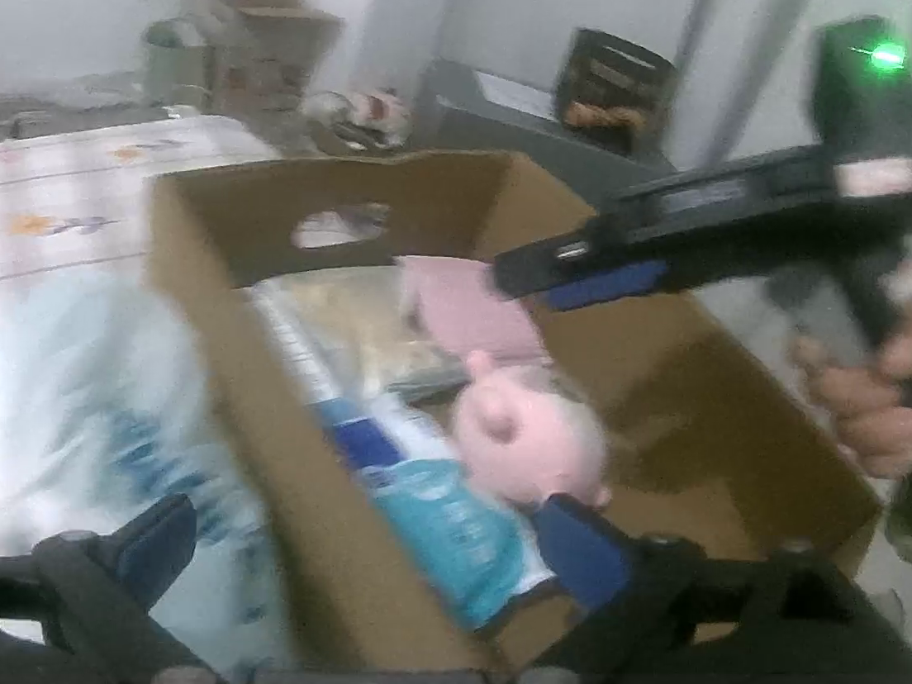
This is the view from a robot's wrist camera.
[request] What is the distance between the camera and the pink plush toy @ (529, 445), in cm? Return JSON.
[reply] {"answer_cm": 31.0}
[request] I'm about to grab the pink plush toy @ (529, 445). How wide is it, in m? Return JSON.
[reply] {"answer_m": 0.087}
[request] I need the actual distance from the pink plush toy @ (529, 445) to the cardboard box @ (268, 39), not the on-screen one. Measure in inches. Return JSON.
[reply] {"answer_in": 63.4}
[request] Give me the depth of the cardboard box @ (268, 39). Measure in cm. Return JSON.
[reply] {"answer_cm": 155.7}
